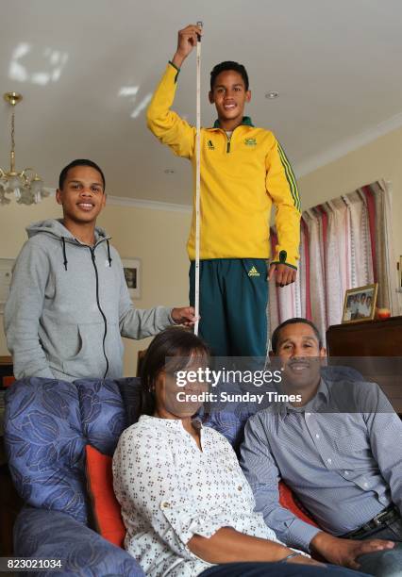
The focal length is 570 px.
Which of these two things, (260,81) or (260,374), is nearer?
(260,374)

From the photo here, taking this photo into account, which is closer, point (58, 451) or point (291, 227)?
point (58, 451)

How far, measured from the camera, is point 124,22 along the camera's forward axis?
329 cm

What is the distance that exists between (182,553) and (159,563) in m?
0.06

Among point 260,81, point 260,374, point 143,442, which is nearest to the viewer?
point 143,442

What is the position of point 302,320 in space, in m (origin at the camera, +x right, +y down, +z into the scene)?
(0.37, 0.11, 2.08)

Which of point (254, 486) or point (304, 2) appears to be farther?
point (304, 2)

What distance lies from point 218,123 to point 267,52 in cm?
118

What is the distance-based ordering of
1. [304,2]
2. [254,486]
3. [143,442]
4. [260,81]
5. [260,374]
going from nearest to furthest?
[143,442] < [254,486] < [260,374] < [304,2] < [260,81]

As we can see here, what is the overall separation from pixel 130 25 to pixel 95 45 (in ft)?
1.04

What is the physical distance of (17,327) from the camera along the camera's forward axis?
6.22ft

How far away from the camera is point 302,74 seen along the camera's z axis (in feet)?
12.8

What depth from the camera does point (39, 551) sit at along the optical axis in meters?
1.22

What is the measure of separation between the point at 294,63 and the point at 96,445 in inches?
118

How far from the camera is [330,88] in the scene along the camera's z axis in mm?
4086

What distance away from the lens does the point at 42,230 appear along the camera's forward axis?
2076mm

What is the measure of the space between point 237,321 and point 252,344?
0.38 ft

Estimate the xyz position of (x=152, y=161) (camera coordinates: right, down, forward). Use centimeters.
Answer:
(-46, -120, 543)

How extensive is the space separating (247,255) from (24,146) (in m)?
3.28

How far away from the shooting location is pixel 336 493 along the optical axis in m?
1.75

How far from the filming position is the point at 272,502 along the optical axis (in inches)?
67.7

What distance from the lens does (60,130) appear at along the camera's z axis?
4.74 m

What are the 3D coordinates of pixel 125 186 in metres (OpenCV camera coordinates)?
(-0.81, -1.09, 6.09)
